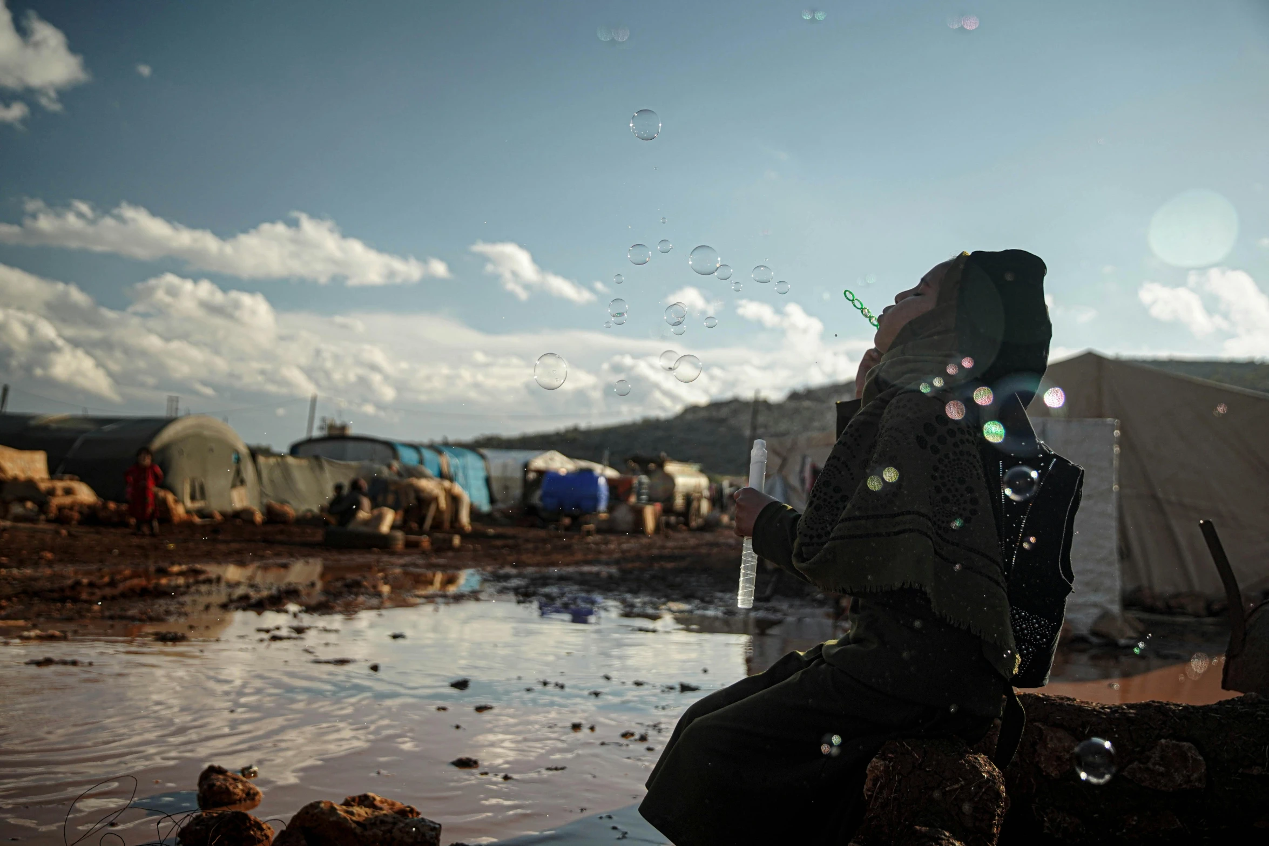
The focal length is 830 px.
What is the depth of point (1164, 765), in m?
2.104
